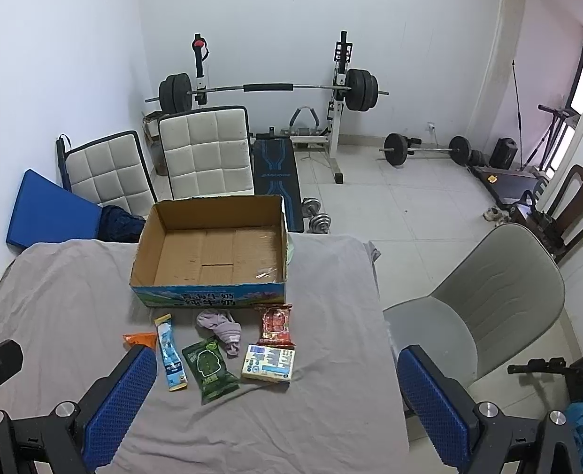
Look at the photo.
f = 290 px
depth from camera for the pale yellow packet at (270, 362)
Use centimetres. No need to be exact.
About 61 centimeters.

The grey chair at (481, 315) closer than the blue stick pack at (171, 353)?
No

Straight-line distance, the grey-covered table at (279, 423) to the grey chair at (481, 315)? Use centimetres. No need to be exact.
Close to 80 centimeters.

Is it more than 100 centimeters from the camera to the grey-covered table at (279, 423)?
No

